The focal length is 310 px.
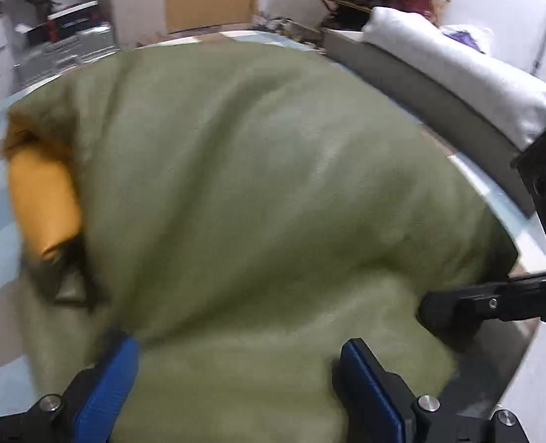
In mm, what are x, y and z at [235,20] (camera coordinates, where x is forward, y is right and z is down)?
(2051, -237, -1613)

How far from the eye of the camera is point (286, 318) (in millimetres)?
135

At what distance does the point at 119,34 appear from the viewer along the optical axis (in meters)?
1.212

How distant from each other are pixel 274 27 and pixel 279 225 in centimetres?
212.1

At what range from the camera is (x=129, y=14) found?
3.821 ft

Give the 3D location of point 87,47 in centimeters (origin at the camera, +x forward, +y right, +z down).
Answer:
(99.5, -76.1, -79.6)

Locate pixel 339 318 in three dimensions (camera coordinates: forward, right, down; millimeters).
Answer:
(143, 33, 46)

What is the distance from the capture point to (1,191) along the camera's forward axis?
0.209 meters

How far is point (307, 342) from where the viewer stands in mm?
134

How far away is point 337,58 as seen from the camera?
0.479 m

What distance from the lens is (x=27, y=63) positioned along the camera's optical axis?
2.802ft

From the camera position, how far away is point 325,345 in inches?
5.29

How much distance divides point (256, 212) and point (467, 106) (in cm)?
39.1

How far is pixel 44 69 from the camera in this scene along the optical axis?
925 millimetres
